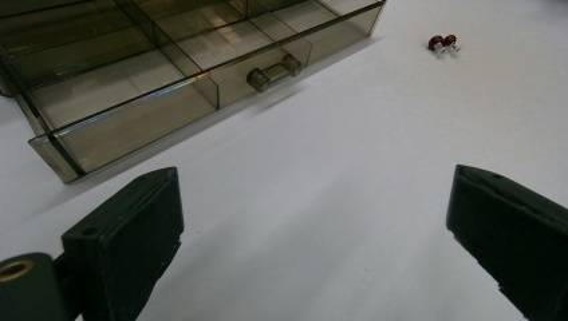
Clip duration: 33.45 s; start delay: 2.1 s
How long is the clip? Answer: 33.45 s
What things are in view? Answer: A tinted clear drawer or tray with dividers, a pair of small dark red bead-like items, a white surface and two black gripper fingers are in view.
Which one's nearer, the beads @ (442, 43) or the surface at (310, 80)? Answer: The surface at (310, 80).
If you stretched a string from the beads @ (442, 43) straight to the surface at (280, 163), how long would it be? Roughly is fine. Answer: Roughly 19 centimetres.
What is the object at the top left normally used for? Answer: It is normally used for storing and sorting small items.
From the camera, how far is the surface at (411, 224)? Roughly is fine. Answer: Roughly 14 centimetres.
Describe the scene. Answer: A see-through, smoky-tinted drawer or tray with compartments and a small handle sits on a white surface at the top left. Two small, shiny dark red items with clear parts lie at the upper right. Black gripper fingers reach in from the lower left and right.
